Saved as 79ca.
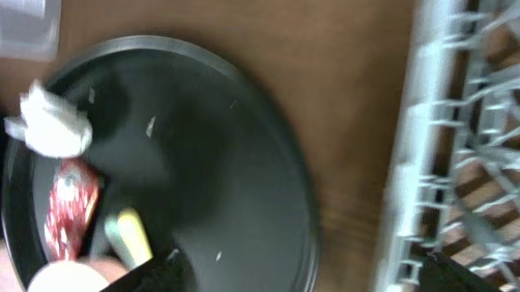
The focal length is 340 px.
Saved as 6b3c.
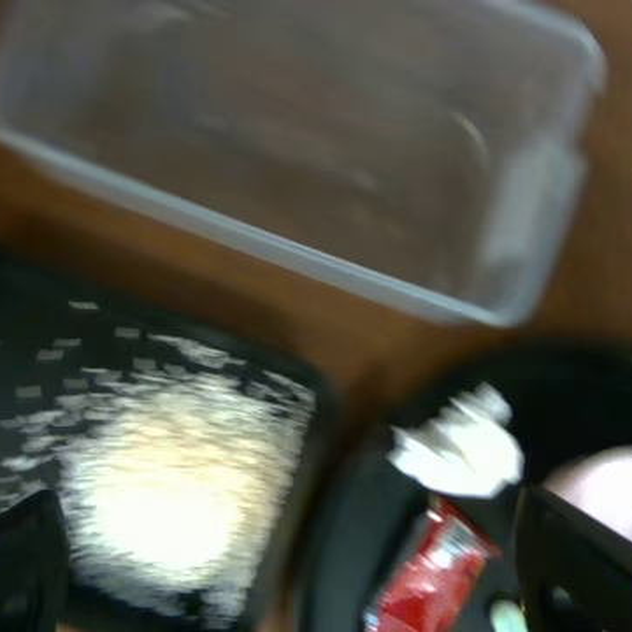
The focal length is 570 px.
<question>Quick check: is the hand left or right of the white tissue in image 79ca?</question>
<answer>right</answer>
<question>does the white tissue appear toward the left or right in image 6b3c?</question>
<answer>right</answer>
